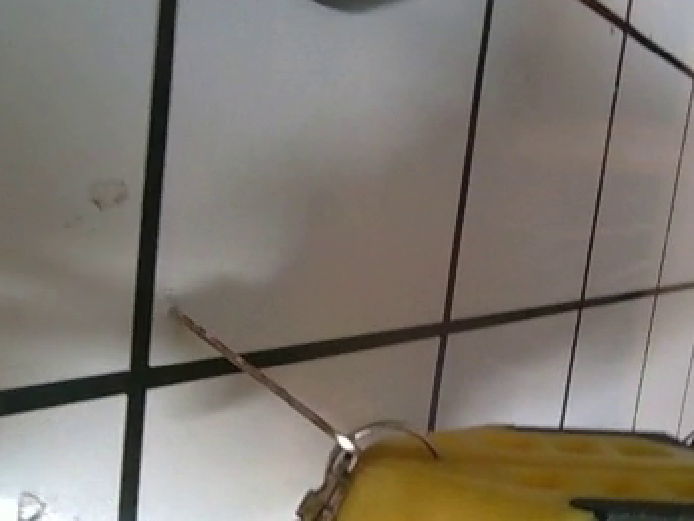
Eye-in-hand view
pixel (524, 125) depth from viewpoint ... 22 centimeters.
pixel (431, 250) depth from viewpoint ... 20 centimeters.
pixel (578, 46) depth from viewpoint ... 25 centimeters.
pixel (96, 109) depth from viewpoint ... 11 centimeters.
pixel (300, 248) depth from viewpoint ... 16 centimeters.
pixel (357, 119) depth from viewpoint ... 16 centimeters.
